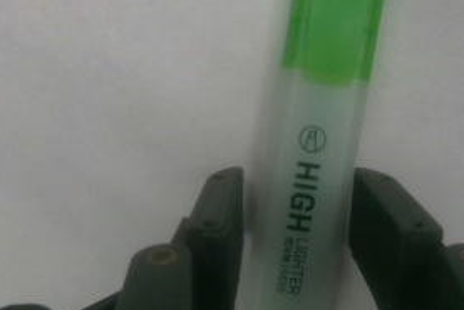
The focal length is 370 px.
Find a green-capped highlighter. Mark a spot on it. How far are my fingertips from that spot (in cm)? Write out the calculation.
Where the fingertips would meet: at (294, 191), depth ≈ 11.2 cm
Green-capped highlighter: at (335, 4), depth ≈ 8.5 cm
Ahead = object depth - fingertip depth = 8.5 - 11.2 = -2.7 cm
Right of the fingertips ≈ 0.8 cm
Down from the fingertips ≈ -4.5 cm
Total distance = √(ahead² + right² + down²) = √((-2.7)² + 0.8² + (-4.5)²) = 5.3 cm
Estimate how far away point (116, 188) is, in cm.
12.0
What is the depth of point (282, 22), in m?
0.112
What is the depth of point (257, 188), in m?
0.100
